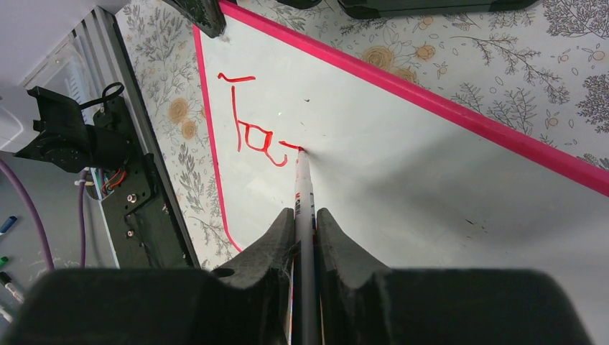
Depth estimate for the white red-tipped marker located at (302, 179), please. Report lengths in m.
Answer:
Approx. 0.164 m.
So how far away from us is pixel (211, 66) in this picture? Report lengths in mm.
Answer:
Approx. 210 mm.
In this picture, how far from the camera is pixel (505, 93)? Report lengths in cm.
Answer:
Approx. 31.6 cm.
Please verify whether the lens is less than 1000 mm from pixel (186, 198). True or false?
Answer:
True.
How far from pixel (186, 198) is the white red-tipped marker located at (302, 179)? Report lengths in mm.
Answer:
Approx. 336 mm.
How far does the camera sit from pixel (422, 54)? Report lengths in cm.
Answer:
Approx. 35.2 cm.
